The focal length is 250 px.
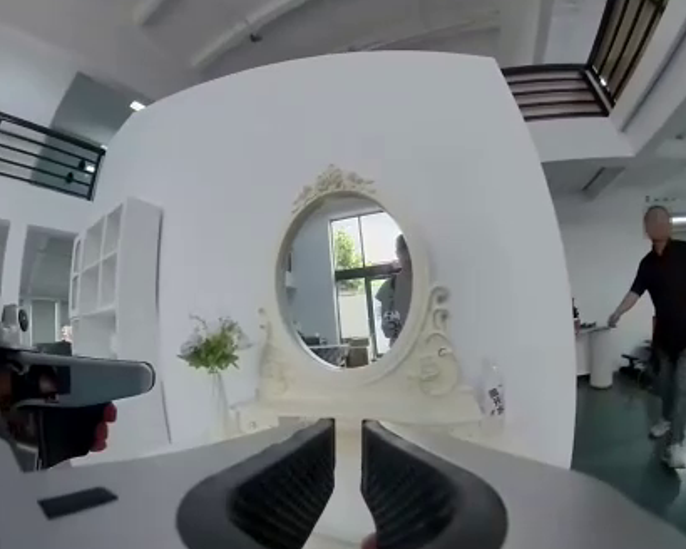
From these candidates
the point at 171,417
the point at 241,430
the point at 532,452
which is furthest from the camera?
the point at 171,417

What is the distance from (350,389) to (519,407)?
1.597 feet

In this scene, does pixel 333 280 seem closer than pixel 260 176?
Yes

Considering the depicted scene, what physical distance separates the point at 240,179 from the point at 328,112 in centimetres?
49.1

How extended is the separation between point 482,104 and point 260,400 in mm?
1274

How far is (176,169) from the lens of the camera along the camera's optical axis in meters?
1.43

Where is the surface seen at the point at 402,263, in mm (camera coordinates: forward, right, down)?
(736, 175, -33)

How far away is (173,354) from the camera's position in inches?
47.56

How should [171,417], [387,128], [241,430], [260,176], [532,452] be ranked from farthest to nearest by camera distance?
[171,417]
[260,176]
[387,128]
[241,430]
[532,452]

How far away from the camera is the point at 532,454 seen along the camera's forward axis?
19.50 inches

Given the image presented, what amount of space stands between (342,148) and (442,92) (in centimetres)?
41.4

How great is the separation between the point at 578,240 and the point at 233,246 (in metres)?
3.96

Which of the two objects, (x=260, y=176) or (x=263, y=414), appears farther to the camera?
(x=260, y=176)

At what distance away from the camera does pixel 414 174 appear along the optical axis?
0.75m

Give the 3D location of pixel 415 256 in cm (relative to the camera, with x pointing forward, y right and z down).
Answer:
(70.1, 20.6, -5.1)

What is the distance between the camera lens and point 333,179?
82.5 centimetres

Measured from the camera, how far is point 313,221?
87.5 centimetres

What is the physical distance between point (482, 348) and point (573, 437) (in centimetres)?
39.1

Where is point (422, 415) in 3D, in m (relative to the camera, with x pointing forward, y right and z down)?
(0.550, 0.195, 0.347)

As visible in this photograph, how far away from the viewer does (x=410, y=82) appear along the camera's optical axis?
82.2cm

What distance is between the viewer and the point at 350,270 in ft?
2.64

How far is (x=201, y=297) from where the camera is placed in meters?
1.13

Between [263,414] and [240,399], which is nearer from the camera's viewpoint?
[263,414]
